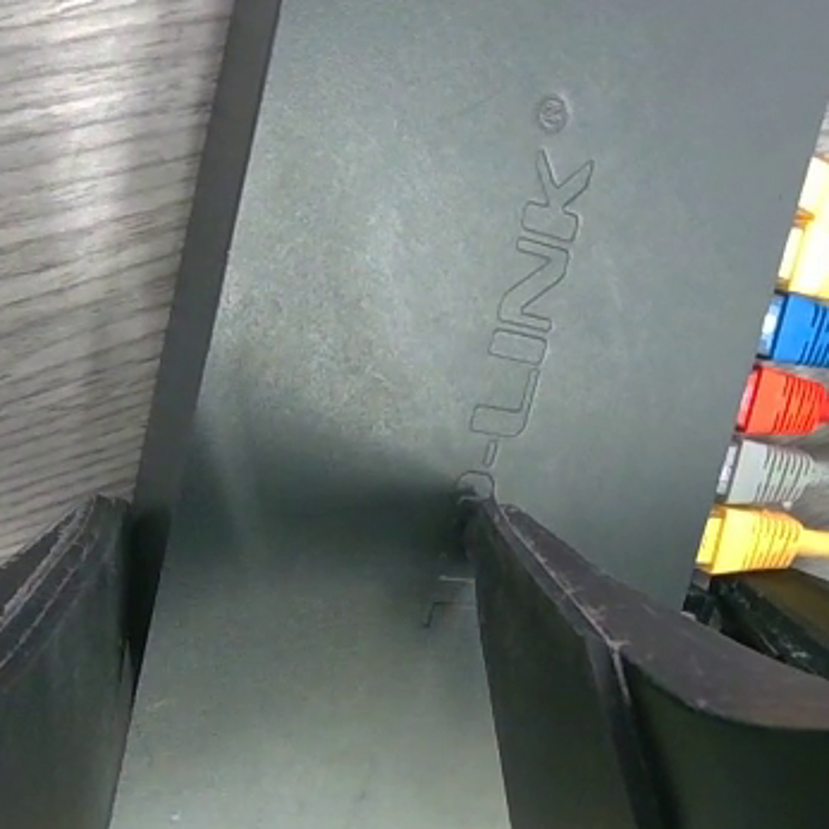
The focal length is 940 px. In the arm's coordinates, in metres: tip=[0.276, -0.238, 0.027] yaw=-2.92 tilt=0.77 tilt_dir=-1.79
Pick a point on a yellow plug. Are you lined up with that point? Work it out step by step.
Yellow plug: at (744, 538)
Spot straight below the gripper: (308, 526)
Gap right in the picture ≈ 0.091 m
Gap up in the picture ≈ -0.014 m
Picture right, in the arm's axes = (cos(yaw), sin(yaw)) = (cos(-2.92), sin(-2.92)) = (-0.976, -0.220)
Picture up, in the arm's axes = (-sin(yaw), cos(yaw)) = (0.220, -0.976)
Move = gap right · picture right + gap up · picture up = 0.091 · (-0.976, -0.220) + (-0.014) · (0.220, -0.976) = (-0.092, -0.006) m
Target = tip + move = (0.276, -0.238) + (-0.092, -0.006) = (0.184, -0.244) m
Distance to move = √((-0.092)² + (-0.006)²) = 0.092 m
Lined up (within 0.02 m)? 0.092 ≥ 0.02, so no
